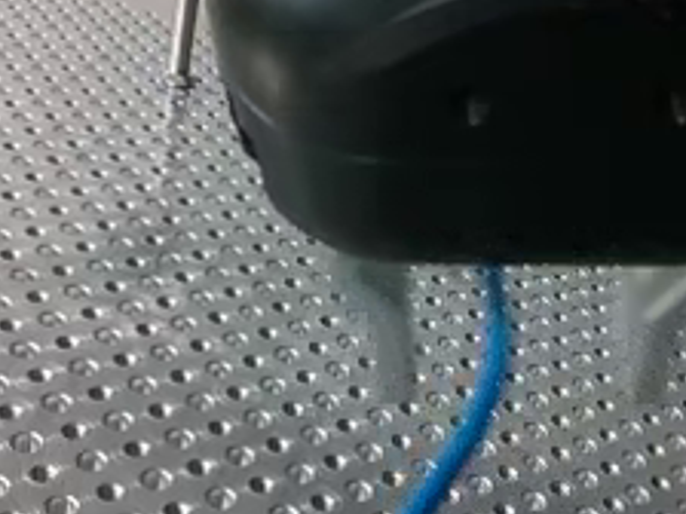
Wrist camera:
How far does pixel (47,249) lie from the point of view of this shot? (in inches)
15.1 in

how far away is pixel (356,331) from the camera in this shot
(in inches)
15.0 in

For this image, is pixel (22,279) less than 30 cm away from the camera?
No

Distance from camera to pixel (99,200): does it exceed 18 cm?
Yes

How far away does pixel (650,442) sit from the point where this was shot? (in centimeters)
36.2 cm

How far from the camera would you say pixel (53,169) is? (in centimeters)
43.5 cm

